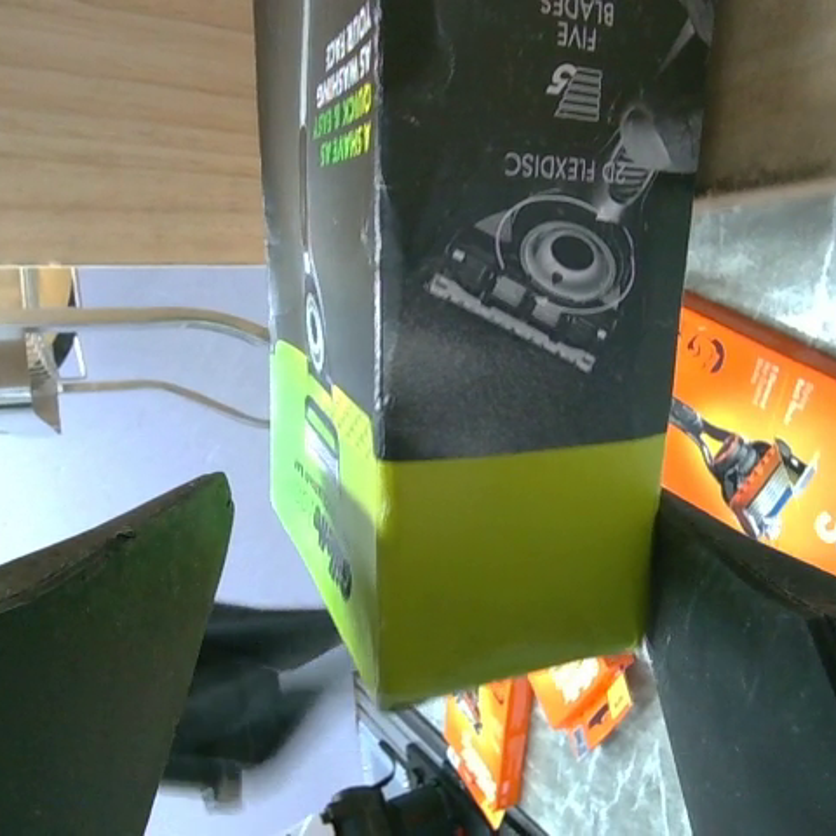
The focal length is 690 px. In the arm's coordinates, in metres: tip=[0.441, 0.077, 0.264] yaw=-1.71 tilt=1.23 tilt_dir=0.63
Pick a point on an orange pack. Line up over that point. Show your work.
Orange pack: at (815, 457)
Going straight down, the gripper lands at: (419, 499)
Offset right in the picture ~ -0.062 m (as if seen from straight overhead; perspective puts the point's pixel right of the landing spot)
Offset up in the picture ~ -0.021 m (as if seen from straight overhead; perspective puts the point's pixel above the landing spot)
Picture right, in the arm's axes = (cos(yaw), sin(yaw)) = (cos(-1.71), sin(-1.71)) = (-0.139, -0.990)
Picture up, in the arm's axes = (-sin(yaw), cos(yaw)) = (0.990, -0.139)
Move = offset right * picture right + offset up * picture up = -0.062 * (-0.139, -0.990) + (-0.021) * (0.990, -0.139) = (-0.012, 0.064) m
New position = tip + move = (0.441, 0.077) + (-0.012, 0.064) = (0.429, 0.141) m
Length of the move = sqrt((-0.012)**2 + 0.064**2) = 0.065 m
Lined up already (within 0.02 m)? 0.065 >= 0.02, so no
